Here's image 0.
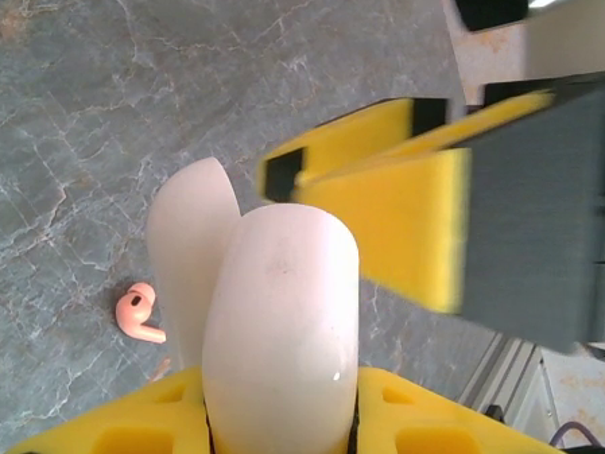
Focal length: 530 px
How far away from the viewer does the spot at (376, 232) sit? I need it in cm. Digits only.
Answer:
11.6
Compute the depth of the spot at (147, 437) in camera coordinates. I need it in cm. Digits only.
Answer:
6.9
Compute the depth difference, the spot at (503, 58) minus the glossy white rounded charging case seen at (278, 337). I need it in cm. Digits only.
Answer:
62.3
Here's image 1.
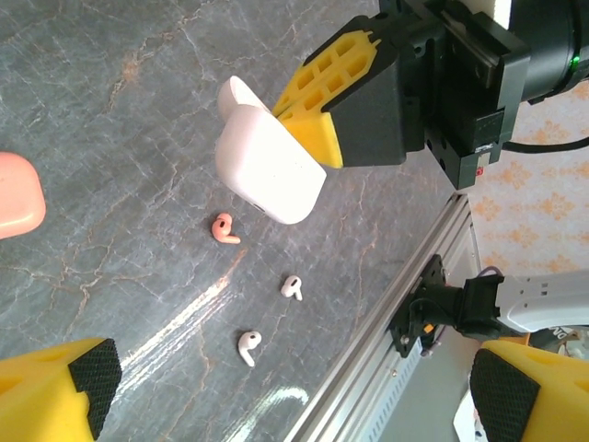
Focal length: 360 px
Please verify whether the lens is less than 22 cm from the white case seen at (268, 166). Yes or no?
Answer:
yes
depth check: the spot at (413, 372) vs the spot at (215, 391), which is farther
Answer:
spot at (413, 372)
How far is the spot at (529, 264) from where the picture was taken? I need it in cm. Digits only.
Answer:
78.7
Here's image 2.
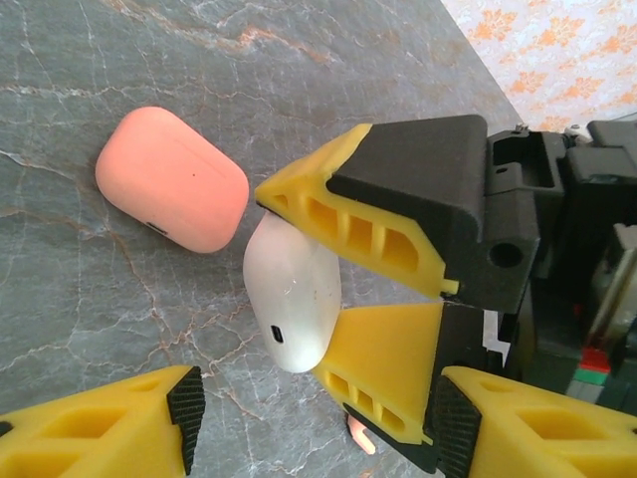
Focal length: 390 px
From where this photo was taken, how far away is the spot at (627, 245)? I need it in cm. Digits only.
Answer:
7.0
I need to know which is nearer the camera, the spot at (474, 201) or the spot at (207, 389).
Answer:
spot at (474, 201)
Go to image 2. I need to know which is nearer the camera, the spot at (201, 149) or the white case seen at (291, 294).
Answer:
white case seen at (291, 294)
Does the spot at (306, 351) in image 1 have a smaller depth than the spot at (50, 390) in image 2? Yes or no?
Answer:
no
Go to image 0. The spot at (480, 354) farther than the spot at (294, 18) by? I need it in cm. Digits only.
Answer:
20.6
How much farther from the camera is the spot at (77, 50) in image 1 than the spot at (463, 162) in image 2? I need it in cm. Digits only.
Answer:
14.2
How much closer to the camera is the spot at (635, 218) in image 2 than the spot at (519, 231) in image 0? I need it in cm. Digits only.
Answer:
3.2
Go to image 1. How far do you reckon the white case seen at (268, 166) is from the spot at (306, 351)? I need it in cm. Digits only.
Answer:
29.9
